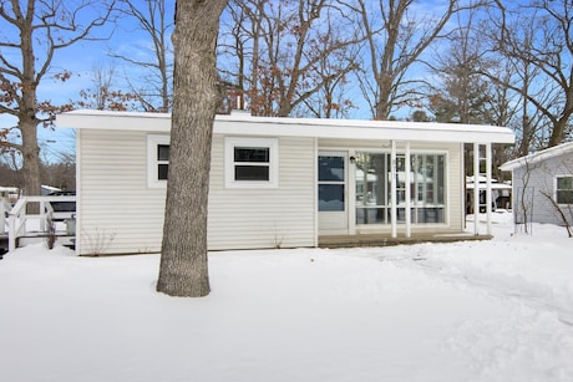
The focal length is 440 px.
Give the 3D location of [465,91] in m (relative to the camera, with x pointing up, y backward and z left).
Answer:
(5.19, -22.91, -9.33)

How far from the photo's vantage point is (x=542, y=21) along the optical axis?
22742mm

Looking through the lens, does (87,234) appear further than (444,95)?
No

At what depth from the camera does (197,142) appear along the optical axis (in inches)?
198

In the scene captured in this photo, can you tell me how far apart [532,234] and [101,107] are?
20476 millimetres

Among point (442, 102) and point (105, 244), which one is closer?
point (105, 244)

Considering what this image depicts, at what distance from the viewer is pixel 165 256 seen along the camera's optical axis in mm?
5092

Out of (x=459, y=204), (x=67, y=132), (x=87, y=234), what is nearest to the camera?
(x=87, y=234)

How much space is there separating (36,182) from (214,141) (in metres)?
8.85

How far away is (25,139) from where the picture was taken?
49.3 ft

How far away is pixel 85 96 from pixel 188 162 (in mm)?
17700

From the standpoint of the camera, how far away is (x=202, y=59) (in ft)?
16.5

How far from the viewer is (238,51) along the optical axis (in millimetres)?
20580

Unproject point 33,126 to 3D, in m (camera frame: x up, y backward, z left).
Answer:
(2.22, -15.17, 8.72)

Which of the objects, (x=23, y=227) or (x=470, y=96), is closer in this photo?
(x=23, y=227)

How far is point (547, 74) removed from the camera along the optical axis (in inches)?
901

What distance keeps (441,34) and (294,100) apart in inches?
285

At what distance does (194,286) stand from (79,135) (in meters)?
5.07

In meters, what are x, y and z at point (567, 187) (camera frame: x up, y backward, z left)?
(0.13, -15.99, -10.33)

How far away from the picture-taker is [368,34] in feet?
66.2

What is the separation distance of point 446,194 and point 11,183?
62.1m

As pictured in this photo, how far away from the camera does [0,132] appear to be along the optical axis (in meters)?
15.0

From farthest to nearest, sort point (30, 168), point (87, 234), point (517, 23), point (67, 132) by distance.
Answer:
1. point (67, 132)
2. point (517, 23)
3. point (30, 168)
4. point (87, 234)
